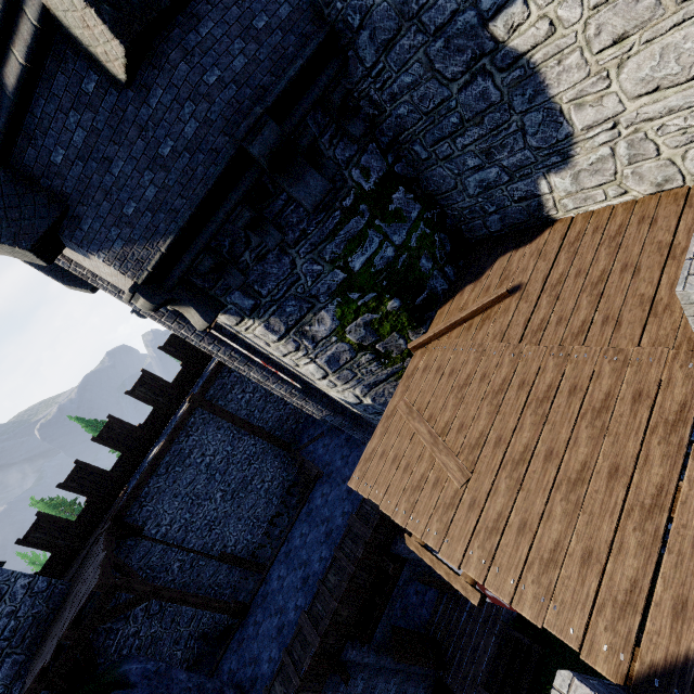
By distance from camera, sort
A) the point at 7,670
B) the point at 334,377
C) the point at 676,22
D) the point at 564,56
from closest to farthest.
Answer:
the point at 676,22
the point at 564,56
the point at 334,377
the point at 7,670

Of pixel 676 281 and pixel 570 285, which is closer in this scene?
pixel 676 281

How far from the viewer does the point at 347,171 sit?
5859 mm

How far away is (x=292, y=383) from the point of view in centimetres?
955

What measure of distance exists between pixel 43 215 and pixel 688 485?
8030mm

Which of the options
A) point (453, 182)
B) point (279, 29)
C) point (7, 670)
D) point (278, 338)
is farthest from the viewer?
point (7, 670)

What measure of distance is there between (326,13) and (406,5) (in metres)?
1.24

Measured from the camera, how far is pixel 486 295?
20.3 ft

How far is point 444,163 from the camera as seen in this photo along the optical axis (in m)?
6.11

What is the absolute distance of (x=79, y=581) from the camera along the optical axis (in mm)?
10750

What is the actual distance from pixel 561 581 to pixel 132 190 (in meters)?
6.91

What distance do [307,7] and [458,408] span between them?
6.10 m

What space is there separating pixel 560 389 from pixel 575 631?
2.40 meters

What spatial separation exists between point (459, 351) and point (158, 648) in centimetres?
1484

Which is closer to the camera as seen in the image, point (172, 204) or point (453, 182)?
point (172, 204)

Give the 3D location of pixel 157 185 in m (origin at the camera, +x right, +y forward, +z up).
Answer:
(-2.67, 4.89, 2.27)

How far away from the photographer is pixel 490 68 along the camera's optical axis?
4508 mm

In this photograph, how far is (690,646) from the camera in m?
2.52

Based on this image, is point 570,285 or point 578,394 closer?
point 578,394

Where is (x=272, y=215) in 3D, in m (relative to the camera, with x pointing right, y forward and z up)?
(-1.21, 5.66, 2.15)

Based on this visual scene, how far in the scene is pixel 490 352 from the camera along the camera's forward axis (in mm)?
5379

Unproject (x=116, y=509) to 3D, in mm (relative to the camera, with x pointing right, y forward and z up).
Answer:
(-8280, 12469, -5825)

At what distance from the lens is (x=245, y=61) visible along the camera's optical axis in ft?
14.6
